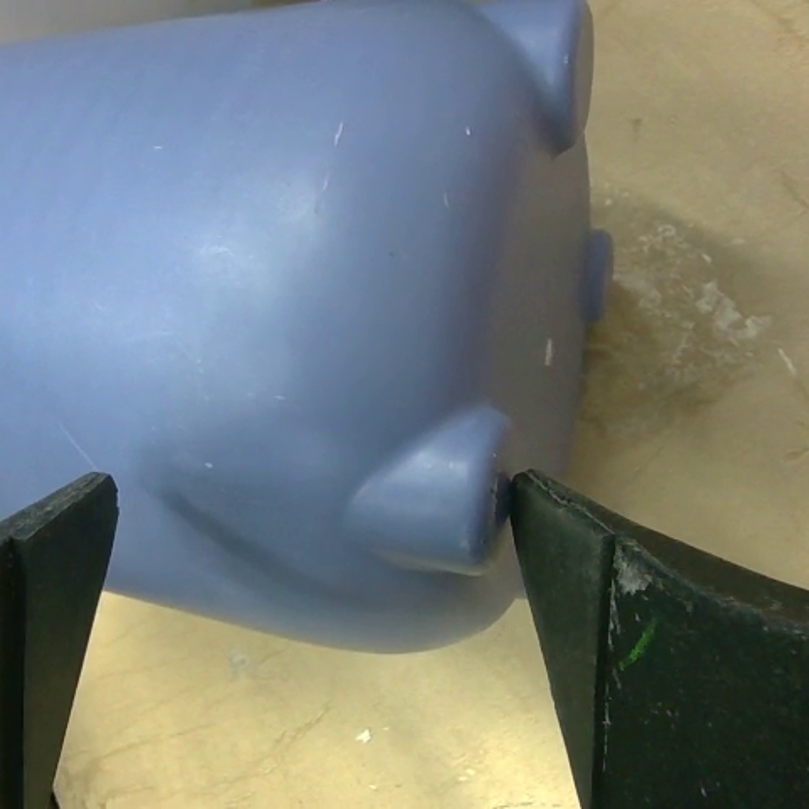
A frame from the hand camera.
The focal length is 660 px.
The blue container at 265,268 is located 0.05 metres from the end effector's fingertips.
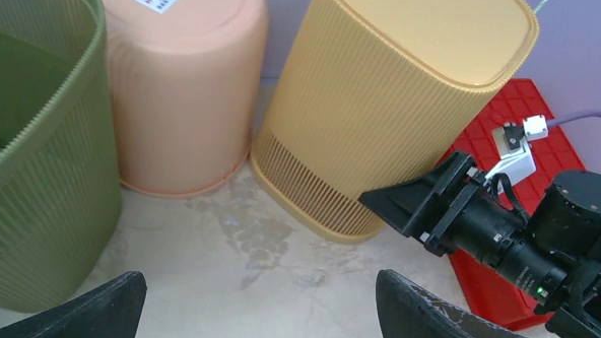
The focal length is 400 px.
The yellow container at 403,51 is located 0.28 metres from the end effector's fingertips.
